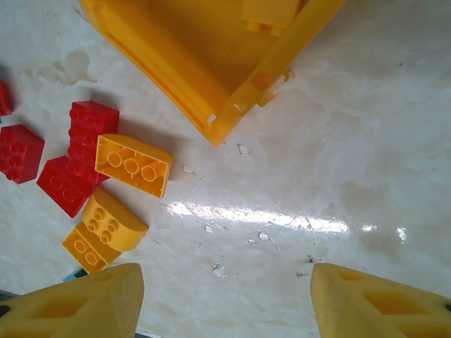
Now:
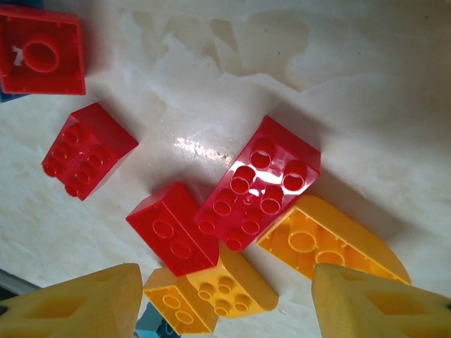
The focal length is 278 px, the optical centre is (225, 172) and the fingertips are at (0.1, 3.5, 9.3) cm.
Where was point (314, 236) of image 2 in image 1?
[117, 152]
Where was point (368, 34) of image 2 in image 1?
[107, 46]
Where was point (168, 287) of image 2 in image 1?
[72, 232]
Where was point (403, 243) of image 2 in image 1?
[181, 151]
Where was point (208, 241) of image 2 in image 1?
[83, 185]
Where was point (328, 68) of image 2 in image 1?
[102, 67]
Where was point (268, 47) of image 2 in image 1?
[77, 67]
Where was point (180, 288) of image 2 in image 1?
[80, 230]
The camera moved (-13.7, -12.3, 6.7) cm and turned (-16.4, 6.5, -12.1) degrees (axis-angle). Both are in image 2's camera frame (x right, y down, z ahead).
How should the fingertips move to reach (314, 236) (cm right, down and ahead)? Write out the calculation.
In image 1: (117, 152)
Lens distortion: small
Without the rotation = (117, 152) rotated by (16.4, -6.5, 12.1) degrees = (85, 35)
Shift in x = 85 − 314 = -229 px
Pixels from centre = 85 − 225 = -140 px
Depth = (focal length × move right − pixels from centre × move ahead) / shift = (278 × (-13.7) − (-140) × 6.7) / (-229) = (-3808.6 − (-938)) / (-229) = -2870.6 / (-229) = 12.5 cm
Right of the camera = (x − centre x) × depth / focal length = (314 − 225) × 12.5 / 278 = 4.0 cm
Down from the camera = (y − centre y) × depth / focal length = (236 − 172) × 12.5 / 278 = 2.9 cm
From the fingertips = (right, down, depth) − fingertips = (4.0, 2.9, 12.5) − (0.1, 3.5, 9.3) = (3.9, -0.6, 3.2) cm
Between the fingers? no
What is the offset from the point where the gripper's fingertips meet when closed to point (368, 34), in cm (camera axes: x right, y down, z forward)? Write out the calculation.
In image 1: (107, 46)
Lens distortion: small
Without the rotation = (107, 46) rotated by (16.4, -6.5, 12.1) degrees = (84, -115)
Shift in x = 84 − 368 = -284 px
Pixels from centre = 84 − 225 = -141 px
Depth = (focal length × move right − pixels from centre × move ahead) / shift = (278 × (-13.7) − (-141) × 6.7) / (-284) = (-3808.6 − (-944.7)) / (-284) = -2863.9 / (-284) = 10.1 cm
Right of the camera = (x − centre x) × depth / focal length = (368 − 225) × 10.1 / 278 = 5.2 cm
Down from the camera = (y − centre y) × depth / focal length = (34 − 172) × 10.1 / 278 = -5.0 cm
From the fingertips = (right, down, depth) − fingertips = (5.2, -5.0, 10.1) − (0.1, 3.5, 9.3) = (5.1, -8.5, 0.8) cm
Between the fingers? no
